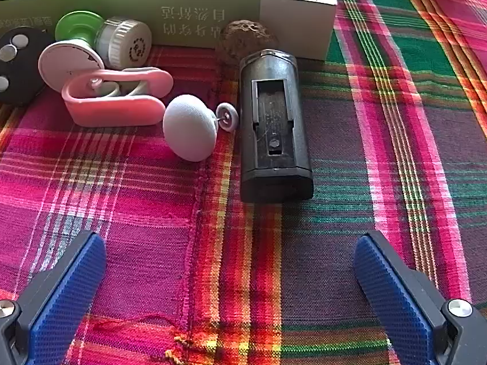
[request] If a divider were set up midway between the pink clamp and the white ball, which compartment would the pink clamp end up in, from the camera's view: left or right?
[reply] Left.
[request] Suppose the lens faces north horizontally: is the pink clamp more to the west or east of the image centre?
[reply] West.
